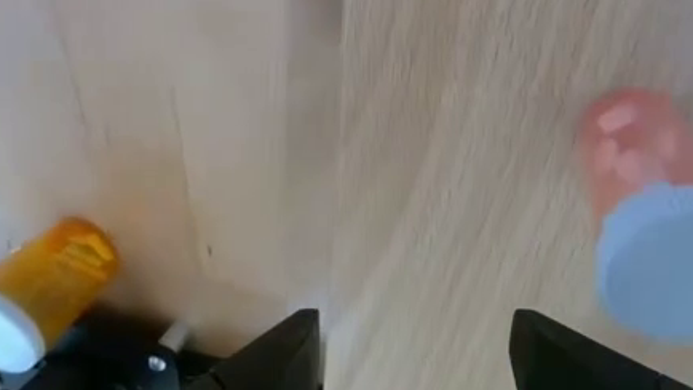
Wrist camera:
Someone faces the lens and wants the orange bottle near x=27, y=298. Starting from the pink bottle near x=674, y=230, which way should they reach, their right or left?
Right.
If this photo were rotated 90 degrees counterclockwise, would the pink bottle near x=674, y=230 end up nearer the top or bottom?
Top.
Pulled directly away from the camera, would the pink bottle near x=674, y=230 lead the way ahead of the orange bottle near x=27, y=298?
No.
